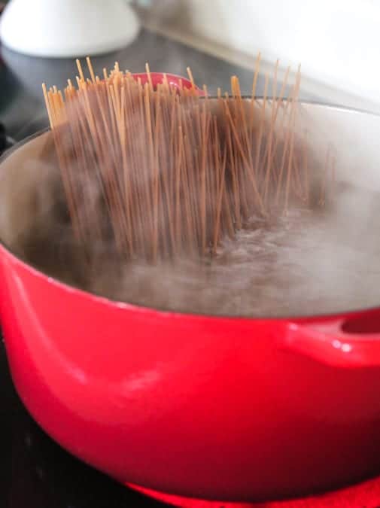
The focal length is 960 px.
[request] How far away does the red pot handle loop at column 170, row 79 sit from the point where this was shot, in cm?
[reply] 86.7 centimetres, roughly.
